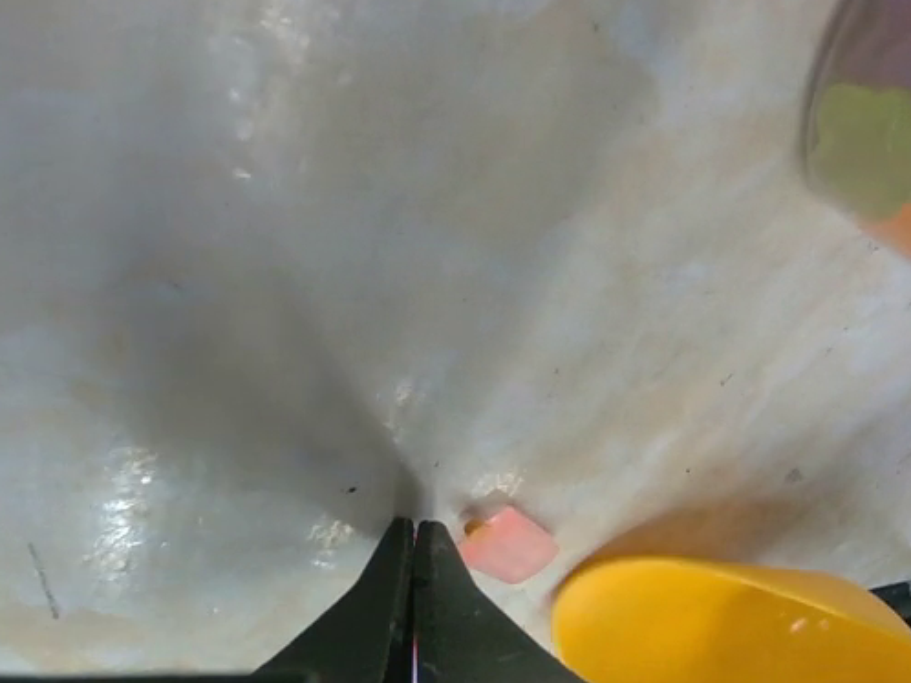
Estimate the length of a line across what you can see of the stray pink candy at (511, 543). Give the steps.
Physical span ~ 1.4 cm
Edge pixels: (488, 574), (529, 520)
Span in the image = sqrt((529 - 488)**2 + (574 - 520)**2) = 68 px
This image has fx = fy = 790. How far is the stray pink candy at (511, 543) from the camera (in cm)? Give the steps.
Depth = focal length * physical span / span in the image = 790 * 1.4 / 68 = 16.3 cm
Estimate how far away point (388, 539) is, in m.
0.133
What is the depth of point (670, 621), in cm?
19.7
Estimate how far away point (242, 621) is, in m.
0.148
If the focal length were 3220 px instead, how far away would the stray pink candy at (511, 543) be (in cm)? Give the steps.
Depth = focal length * physical span / span in the image = 3220 * 1.4 / 68 = 66.3 cm
